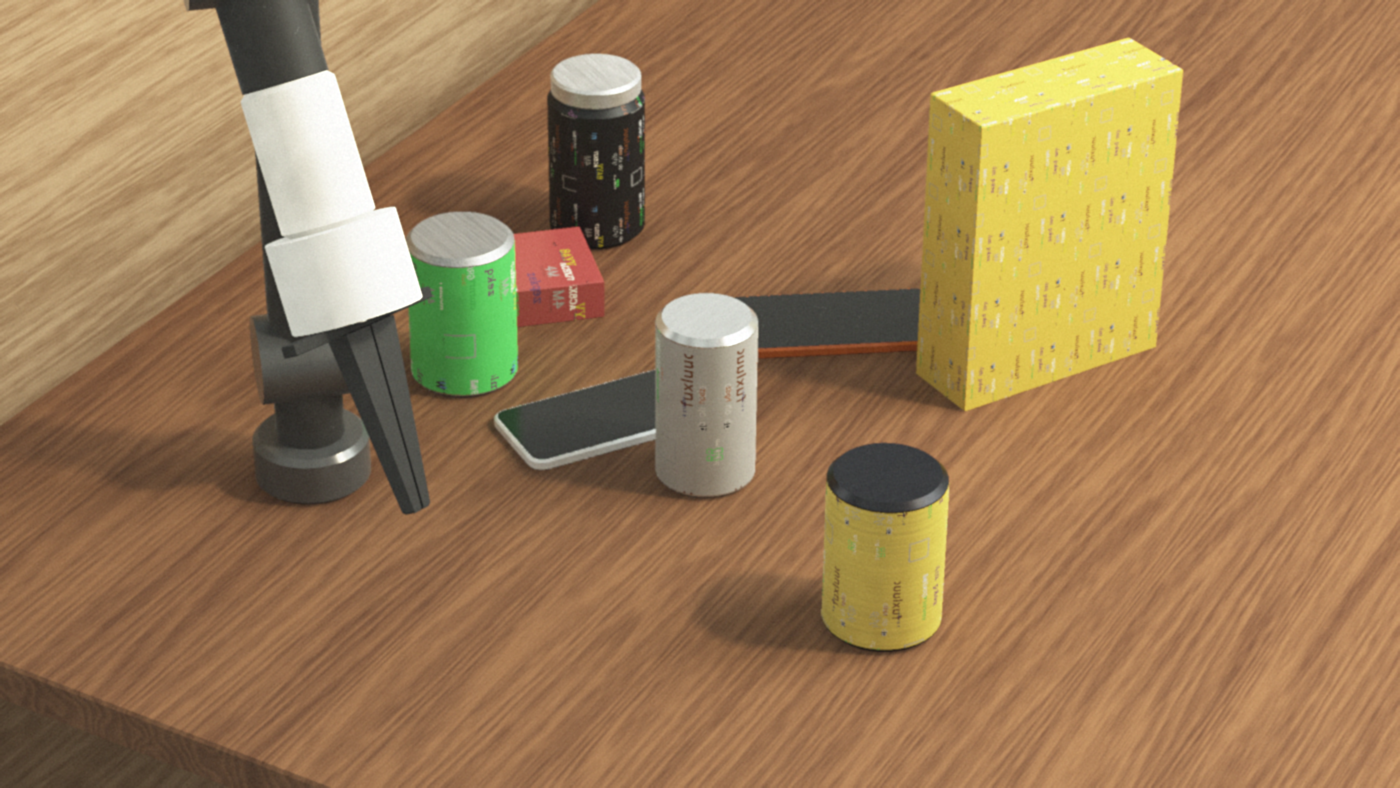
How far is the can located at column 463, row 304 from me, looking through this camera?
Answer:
2.13 metres
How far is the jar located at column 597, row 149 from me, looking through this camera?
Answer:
2.30 metres
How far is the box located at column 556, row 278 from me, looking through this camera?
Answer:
2.25 metres
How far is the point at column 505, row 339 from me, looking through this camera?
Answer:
2.16 metres
